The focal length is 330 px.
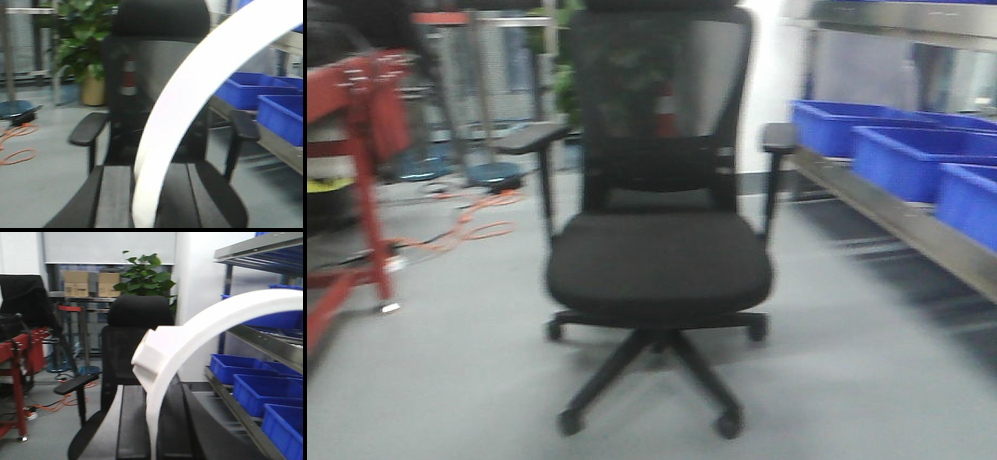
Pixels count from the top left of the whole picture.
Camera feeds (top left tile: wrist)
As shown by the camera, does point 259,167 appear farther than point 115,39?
Yes

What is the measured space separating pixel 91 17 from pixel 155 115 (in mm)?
2421

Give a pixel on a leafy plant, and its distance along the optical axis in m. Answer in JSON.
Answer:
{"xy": [92, 5], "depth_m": 2.389}

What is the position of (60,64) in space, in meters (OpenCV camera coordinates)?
(-0.706, -0.379, 2.548)

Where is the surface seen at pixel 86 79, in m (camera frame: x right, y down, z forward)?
(-0.542, -0.282, 2.739)

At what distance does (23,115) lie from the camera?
8.087ft

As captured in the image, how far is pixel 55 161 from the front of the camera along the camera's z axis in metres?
2.06

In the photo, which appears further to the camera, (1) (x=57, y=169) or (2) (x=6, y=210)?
(1) (x=57, y=169)

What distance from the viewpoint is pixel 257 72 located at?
8.685 ft

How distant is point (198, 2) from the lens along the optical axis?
1344 millimetres

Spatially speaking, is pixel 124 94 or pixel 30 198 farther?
pixel 30 198

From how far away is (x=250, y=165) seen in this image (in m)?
2.22

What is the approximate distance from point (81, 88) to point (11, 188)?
3.931ft

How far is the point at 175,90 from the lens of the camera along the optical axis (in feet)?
0.29

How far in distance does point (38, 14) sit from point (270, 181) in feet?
6.81

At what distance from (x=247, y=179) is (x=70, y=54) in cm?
156.2

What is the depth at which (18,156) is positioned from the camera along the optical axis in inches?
81.74

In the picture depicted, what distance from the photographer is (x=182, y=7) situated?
133.1 centimetres

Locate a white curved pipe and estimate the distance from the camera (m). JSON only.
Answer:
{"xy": [221, 45], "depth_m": 0.086}
